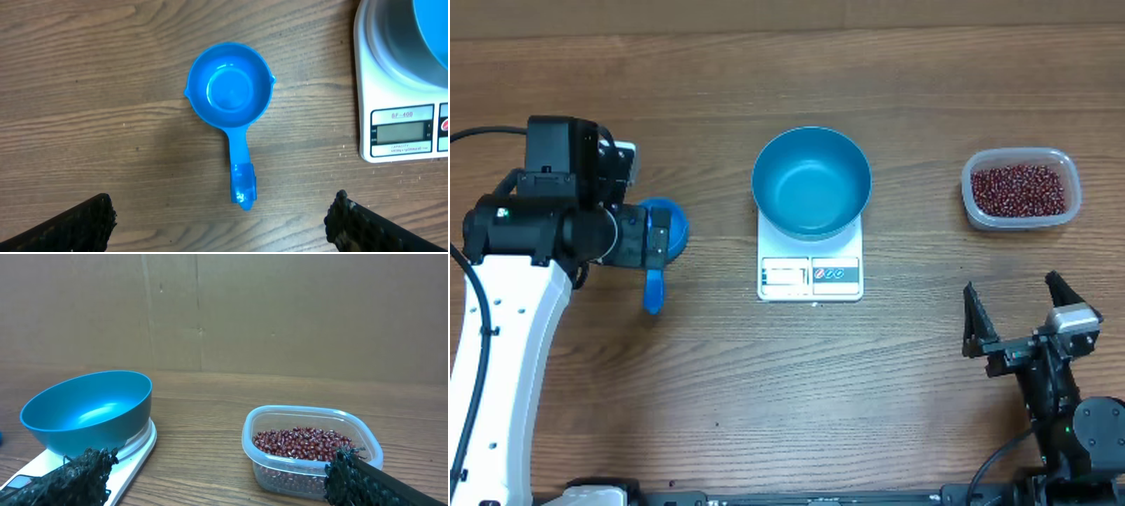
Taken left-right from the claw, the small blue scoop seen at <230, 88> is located 6 mm to the right.
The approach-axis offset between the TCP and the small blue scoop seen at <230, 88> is 194 mm.
